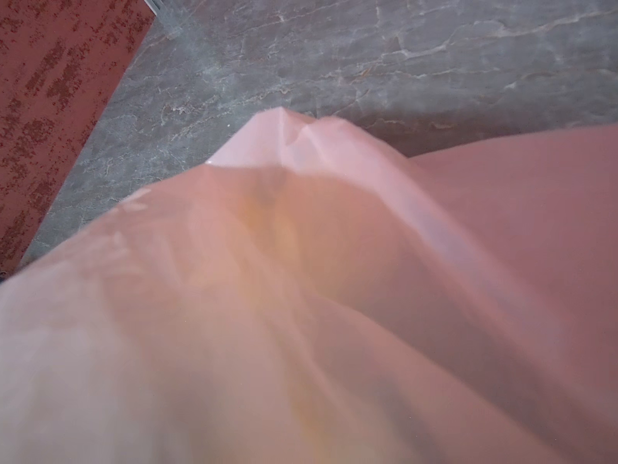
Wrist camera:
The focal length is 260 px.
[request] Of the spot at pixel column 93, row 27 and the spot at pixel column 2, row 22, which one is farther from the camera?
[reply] The spot at pixel column 93, row 27.
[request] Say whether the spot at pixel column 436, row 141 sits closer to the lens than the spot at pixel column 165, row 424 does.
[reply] No.
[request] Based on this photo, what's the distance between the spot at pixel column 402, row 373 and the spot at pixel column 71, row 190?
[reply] 0.393 m.
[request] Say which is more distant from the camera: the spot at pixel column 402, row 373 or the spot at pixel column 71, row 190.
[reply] The spot at pixel column 71, row 190.
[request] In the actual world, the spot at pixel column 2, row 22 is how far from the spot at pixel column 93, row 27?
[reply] 0.100 m.
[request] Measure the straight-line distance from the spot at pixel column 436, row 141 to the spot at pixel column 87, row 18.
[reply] 0.489 m.
